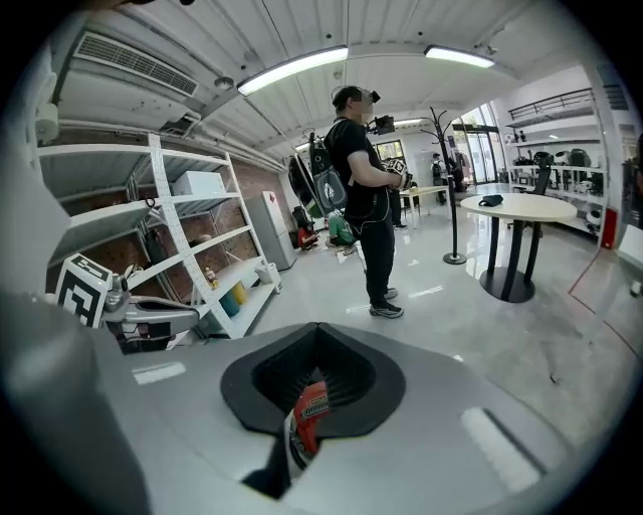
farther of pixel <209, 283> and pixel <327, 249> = Pixel <327, 249>
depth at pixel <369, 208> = 0.77 metres
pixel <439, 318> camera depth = 0.92 metres
